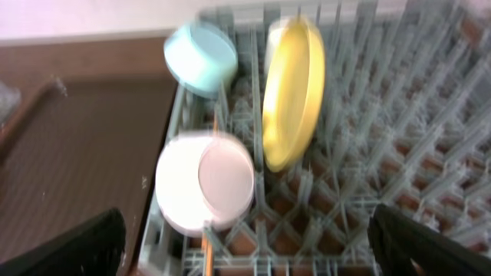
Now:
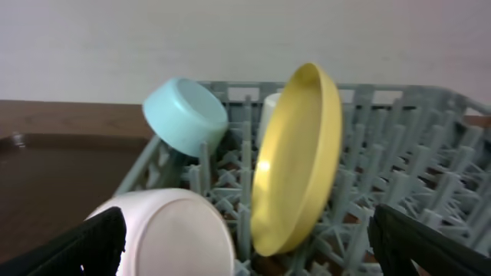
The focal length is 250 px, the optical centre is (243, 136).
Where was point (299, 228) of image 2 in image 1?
[294, 149]
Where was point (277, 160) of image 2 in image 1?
[281, 90]
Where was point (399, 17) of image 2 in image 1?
out of view
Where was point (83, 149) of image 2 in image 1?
[115, 87]
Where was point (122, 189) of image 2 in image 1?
[171, 130]
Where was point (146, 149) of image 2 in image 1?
[178, 95]
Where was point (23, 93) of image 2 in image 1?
[36, 33]
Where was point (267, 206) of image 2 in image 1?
[274, 126]
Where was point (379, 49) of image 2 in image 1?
out of view
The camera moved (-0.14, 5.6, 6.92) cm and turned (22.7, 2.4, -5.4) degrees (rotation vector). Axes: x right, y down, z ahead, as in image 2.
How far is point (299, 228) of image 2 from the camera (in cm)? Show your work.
Same point in image 1: (294, 149)
Lens distortion: small
Without the rotation = (294, 149) rotated by (-22.7, -2.4, 5.4) degrees = (281, 261)
Parallax in y = 261 - 228 = 33 px
Pixels from centre = 261 - 136 = 125 px
Depth = (focal length * move down - pixels from centre * move ahead) / parallax = (250 * 5.6 - 125 * 6.92) / 33 = (1400 - 865) / 33 = 535 / 33 = 16.2 cm
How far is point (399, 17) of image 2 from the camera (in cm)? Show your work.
Same point in image 1: out of view, so can't triangulate
Depth ~ 51.2 cm
